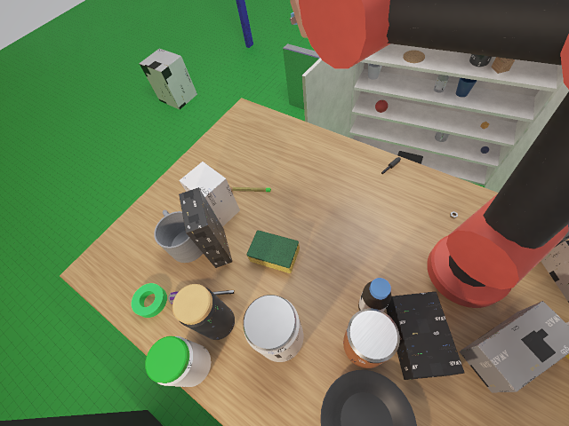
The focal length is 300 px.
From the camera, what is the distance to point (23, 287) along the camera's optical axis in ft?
5.566

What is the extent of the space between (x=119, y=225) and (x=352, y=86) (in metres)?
1.298

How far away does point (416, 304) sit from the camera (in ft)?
1.609

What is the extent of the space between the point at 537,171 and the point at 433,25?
0.187 m

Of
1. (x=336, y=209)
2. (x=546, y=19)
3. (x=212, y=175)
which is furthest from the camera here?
(x=336, y=209)

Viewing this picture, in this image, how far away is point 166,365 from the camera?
1.446 feet

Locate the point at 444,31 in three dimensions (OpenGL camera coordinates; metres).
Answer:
(0.143, 0.163, -0.269)

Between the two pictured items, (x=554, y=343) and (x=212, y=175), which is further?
(x=212, y=175)

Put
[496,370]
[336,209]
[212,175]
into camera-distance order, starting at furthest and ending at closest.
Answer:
1. [336,209]
2. [212,175]
3. [496,370]

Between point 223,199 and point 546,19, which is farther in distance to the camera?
point 223,199

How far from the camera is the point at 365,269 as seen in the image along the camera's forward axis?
597 millimetres

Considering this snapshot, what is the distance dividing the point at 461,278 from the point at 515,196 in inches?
8.65

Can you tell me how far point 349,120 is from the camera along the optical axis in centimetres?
173.0

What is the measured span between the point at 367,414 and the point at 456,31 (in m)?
0.519

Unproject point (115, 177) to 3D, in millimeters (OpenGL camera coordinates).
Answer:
(-1157, 240, -2058)

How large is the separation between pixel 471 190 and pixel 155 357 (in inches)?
27.34

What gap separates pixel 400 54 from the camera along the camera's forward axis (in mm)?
1390

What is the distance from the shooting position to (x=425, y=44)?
29.6 cm

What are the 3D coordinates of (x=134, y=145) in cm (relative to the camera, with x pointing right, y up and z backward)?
(-109.6, 49.1, -220.4)

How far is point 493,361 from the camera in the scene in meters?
0.431

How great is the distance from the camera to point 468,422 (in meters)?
0.456

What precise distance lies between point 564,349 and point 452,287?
0.157 meters

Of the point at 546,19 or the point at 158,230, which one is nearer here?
the point at 546,19
